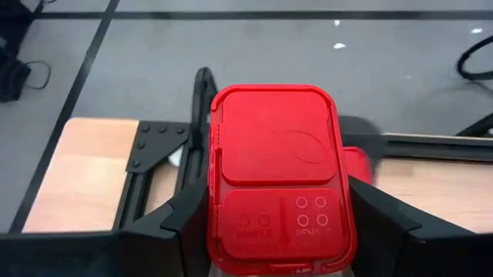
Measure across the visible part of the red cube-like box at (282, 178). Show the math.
True size ≈ 4.8 cm
Endpoints: (208, 180), (347, 178)
Apparent size = √((347 − 208)² + (180 − 178)²) = 139 px
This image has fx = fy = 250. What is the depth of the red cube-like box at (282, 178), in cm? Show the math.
Depth = focal length × true size ÷ apparent size = 250 × 4.8 ÷ 139 = 8.6 cm
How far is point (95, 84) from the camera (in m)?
1.42
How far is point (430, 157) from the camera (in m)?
0.25
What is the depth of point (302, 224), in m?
0.08
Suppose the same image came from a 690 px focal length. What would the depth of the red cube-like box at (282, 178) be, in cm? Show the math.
Depth = focal length × true size ÷ apparent size = 690 × 4.8 ÷ 139 = 23.8 cm
